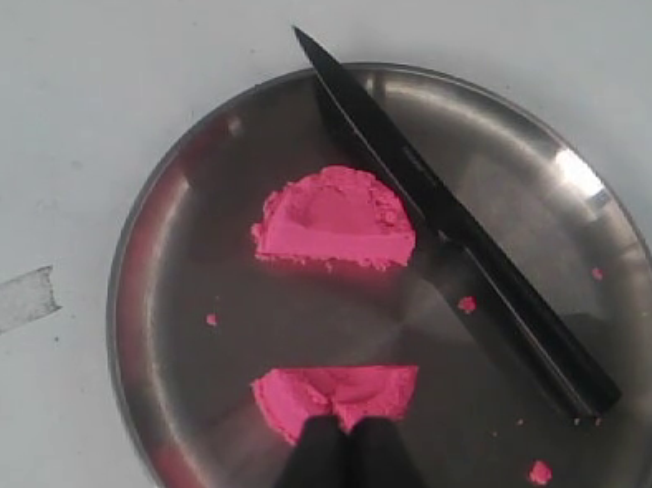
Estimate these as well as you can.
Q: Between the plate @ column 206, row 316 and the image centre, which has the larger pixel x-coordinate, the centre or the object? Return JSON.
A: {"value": "the centre"}
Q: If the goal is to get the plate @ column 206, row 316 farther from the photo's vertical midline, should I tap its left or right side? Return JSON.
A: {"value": "right"}
